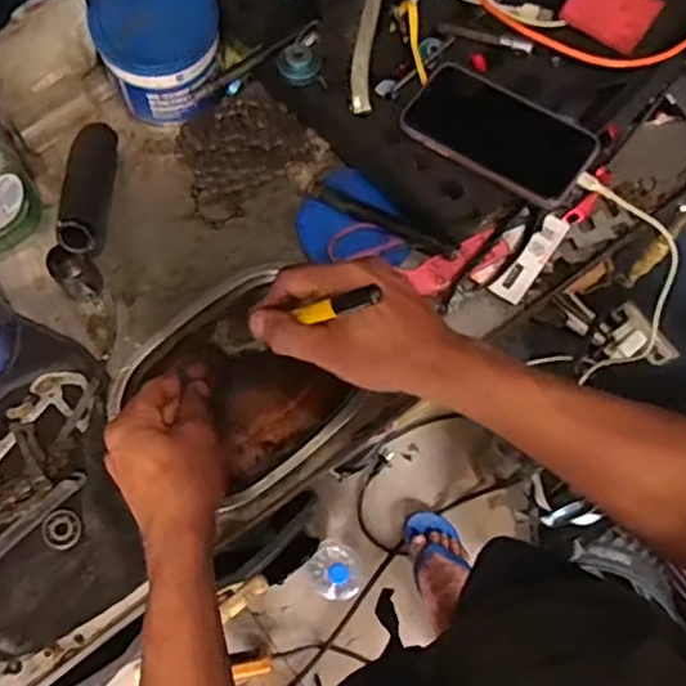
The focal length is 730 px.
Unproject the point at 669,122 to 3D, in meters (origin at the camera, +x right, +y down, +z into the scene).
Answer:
(0.306, -0.206, 0.702)

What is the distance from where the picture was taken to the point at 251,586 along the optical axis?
0.656 meters

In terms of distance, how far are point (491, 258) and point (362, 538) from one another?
2.887 ft

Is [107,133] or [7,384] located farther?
[107,133]

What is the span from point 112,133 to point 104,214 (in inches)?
2.98

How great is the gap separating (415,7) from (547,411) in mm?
408

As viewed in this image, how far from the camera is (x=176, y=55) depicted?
59.7cm

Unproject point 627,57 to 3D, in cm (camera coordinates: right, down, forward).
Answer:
(23.9, -24.0, 63.1)

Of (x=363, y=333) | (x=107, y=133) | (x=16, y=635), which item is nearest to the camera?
(x=363, y=333)

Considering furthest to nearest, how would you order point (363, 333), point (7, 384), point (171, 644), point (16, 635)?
1. point (7, 384)
2. point (16, 635)
3. point (363, 333)
4. point (171, 644)

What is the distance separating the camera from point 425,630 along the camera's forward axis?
1.316 m

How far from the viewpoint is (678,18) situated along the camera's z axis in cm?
67.7

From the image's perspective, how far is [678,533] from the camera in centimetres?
41.7

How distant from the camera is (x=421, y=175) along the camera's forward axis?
0.616 metres

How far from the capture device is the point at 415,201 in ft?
2.024

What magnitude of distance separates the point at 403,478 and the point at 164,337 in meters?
0.902

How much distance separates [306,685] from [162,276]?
3.112 ft

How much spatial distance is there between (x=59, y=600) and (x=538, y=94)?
0.579 meters

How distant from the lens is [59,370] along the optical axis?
1.955ft

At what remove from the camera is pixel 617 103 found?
64.2 cm

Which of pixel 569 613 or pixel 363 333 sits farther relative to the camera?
pixel 569 613

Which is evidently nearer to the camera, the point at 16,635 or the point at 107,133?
the point at 16,635

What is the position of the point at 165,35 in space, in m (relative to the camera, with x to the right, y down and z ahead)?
(-0.145, -0.250, 0.597)
